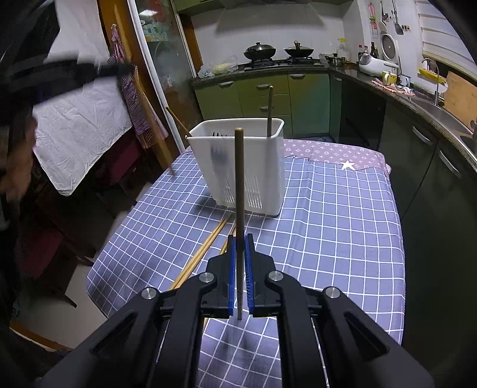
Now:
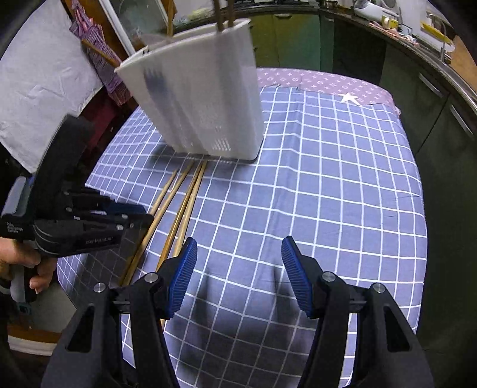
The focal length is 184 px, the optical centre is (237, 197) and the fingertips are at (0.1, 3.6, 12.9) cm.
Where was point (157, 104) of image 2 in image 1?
[215, 170]
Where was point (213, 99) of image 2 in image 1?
[257, 173]
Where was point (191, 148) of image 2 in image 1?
[232, 203]
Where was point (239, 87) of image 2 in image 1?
[275, 168]
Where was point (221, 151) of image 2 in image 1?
[255, 208]
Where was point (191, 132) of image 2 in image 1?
[236, 192]
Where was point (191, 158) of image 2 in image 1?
[230, 210]
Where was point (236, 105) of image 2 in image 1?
[271, 179]
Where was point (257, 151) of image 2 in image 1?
[279, 209]
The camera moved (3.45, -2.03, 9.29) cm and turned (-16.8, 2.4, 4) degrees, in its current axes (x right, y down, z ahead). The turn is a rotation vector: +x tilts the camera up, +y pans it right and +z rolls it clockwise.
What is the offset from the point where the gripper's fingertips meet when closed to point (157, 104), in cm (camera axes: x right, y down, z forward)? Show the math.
Same point in image 1: (215, 170)
Lens distortion: too large to triangulate
Depth by eye ≈ 17.0 cm
Right of the camera ≈ -8.8 cm
Down from the camera ≈ -10.1 cm
Offset = (right, down, depth) - fingertips = (-8.8, -10.1, 17.0) - (0.1, 3.6, 12.9) = (-8.9, -13.7, 4.1) cm
Would the fingertips close on that exact spot? no
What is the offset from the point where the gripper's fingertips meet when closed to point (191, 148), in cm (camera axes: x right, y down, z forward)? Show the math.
Same point in image 1: (232, 203)
Lens distortion: too large to triangulate
Depth by eye ≈ 23.7 cm
Right of the camera ≈ -6.2 cm
Down from the camera ≈ -6.6 cm
Offset = (right, down, depth) - fingertips = (-6.2, -6.6, 23.7) - (0.1, 3.6, 12.9) = (-6.3, -10.2, 10.8) cm
Would the fingertips close on that exact spot? no
